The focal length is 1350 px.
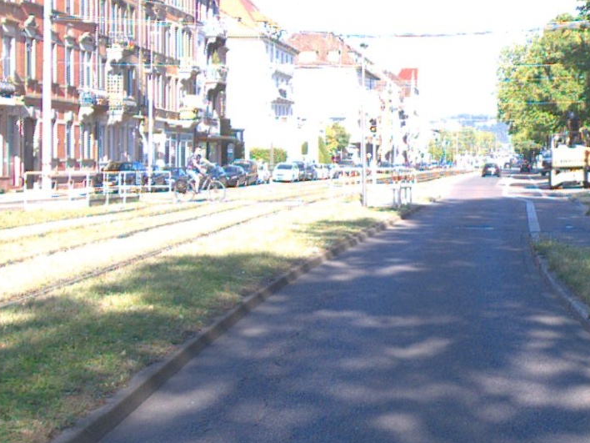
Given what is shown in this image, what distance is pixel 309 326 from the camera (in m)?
13.1

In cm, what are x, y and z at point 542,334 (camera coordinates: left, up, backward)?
(-233, -101, -1257)

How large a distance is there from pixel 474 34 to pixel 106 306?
49.1 m

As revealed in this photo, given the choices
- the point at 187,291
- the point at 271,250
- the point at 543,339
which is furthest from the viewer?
the point at 271,250

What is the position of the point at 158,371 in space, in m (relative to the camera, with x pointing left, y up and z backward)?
(0.94, -0.99, -9.51)

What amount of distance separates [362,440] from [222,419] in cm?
109

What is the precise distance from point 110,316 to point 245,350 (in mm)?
1181

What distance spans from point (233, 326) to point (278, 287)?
11.2 feet

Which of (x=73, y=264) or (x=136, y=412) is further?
(x=73, y=264)

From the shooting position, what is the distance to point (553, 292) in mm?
16523

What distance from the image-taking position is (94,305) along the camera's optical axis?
39.2 ft

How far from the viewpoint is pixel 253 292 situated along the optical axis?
15.0 m

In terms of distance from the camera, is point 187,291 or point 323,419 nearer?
point 323,419

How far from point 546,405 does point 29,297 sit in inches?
244

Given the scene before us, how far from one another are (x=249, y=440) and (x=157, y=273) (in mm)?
7952

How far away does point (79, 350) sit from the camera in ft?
31.8

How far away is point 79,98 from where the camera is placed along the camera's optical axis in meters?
77.2

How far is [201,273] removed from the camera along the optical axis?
15956 millimetres

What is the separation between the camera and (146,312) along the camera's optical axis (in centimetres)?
1190

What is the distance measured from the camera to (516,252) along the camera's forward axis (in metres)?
23.4

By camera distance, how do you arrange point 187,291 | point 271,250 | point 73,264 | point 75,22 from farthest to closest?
point 75,22, point 271,250, point 73,264, point 187,291

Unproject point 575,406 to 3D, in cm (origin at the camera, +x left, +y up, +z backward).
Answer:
(-183, -115, -875)

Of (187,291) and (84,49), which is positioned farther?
(84,49)
